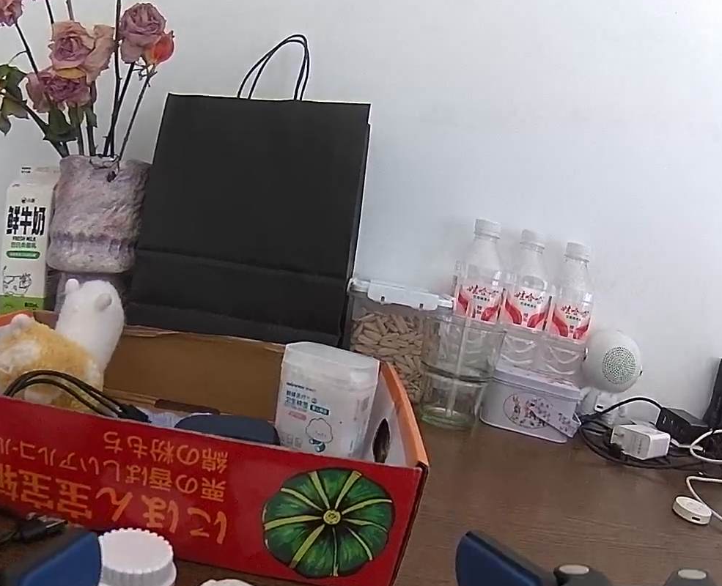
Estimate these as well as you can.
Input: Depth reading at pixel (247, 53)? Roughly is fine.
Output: The camera sees pixel (247, 53) at a depth of 70 cm.
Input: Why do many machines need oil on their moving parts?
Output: Oil reduces friction between the parts, so they wear less and stay cooler.
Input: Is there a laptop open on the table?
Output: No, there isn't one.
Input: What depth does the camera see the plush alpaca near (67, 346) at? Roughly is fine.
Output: Measured from the camera, the plush alpaca near (67, 346) is 34 cm away.
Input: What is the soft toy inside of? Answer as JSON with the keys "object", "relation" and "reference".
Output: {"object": "soft toy", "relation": "in", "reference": "open red box"}
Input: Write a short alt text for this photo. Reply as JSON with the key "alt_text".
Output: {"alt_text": "A cluttered dark tabletop against a white wall, with an open box, a paper bag, flowers, plastic bottles and cables."}
